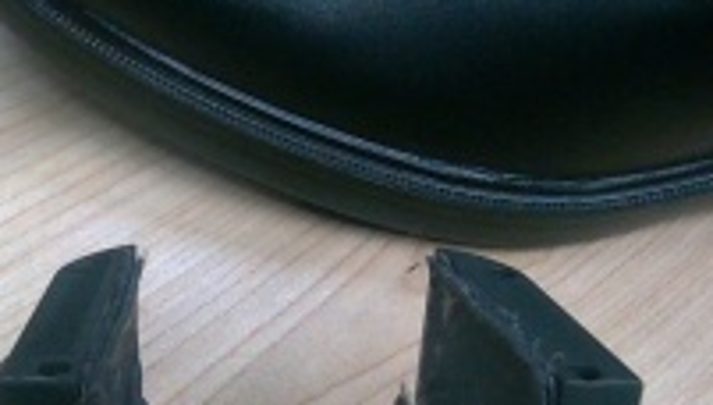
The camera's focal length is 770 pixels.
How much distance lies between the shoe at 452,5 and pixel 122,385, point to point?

About 9.1cm apart.

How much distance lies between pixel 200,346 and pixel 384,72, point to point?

About 6.1cm apart.

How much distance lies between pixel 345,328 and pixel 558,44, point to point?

About 6.4cm apart.

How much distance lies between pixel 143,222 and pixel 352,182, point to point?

About 4.4cm apart.

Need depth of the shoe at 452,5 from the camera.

About 14.3cm from the camera.

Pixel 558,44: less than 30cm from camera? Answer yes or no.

Yes.

